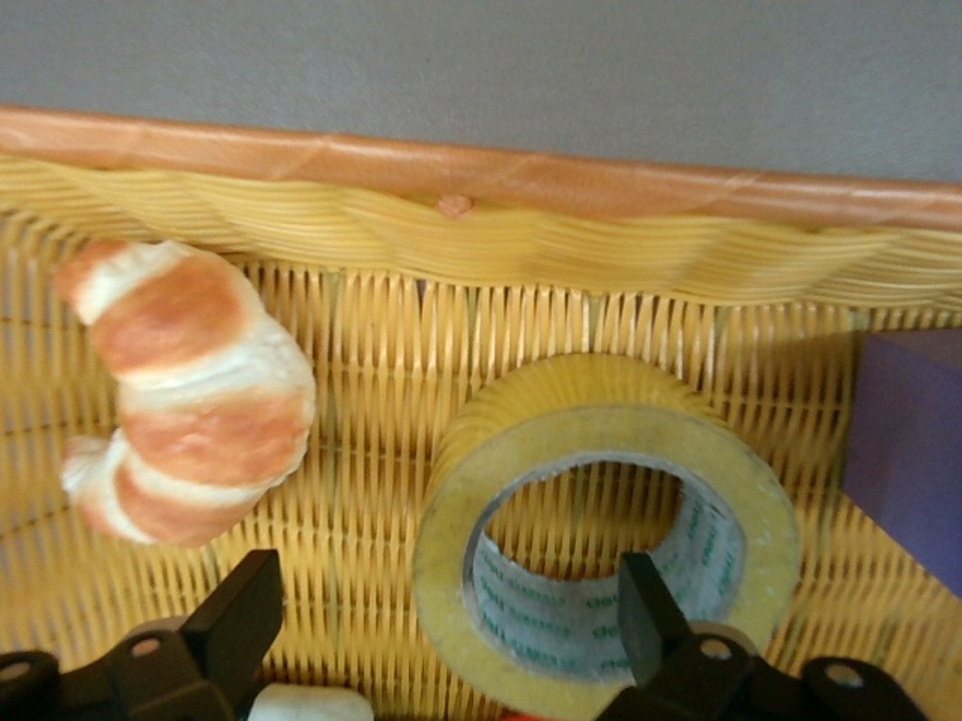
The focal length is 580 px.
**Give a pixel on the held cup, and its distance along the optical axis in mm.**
I don't see any held cup in this image.

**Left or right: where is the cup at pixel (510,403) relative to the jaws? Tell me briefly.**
The camera can't see the cup from here.

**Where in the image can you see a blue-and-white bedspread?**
There isn't a blue-and-white bedspread in this view.

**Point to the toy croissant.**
(188,394)

